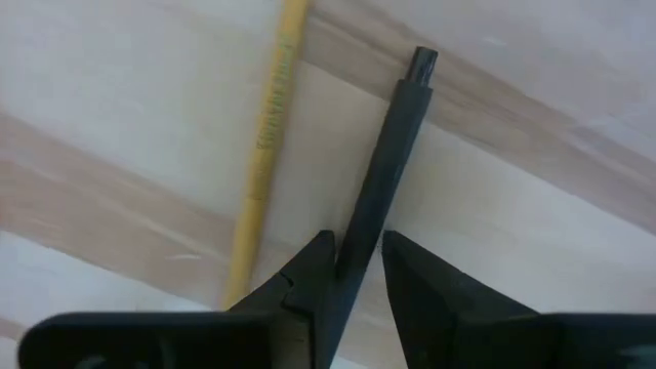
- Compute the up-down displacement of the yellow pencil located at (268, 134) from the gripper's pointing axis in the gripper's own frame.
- 3.6 centimeters up
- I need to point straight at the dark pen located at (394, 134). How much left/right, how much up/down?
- 0.8 centimeters to the right, 3.7 centimeters up
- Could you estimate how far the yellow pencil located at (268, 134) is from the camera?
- 9.6 centimeters
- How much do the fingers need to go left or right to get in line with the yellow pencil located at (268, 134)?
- 2.8 centimeters to the left
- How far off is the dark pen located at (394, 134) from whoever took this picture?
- 9.5 centimeters
